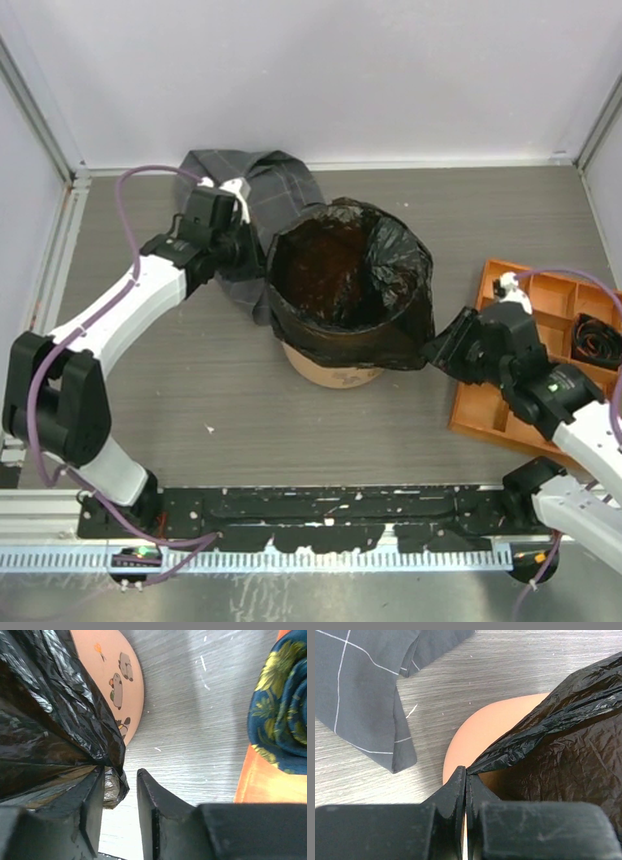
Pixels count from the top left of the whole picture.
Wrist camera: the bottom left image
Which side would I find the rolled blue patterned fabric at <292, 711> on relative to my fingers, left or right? right
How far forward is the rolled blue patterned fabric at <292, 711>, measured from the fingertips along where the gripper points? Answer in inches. 1.7
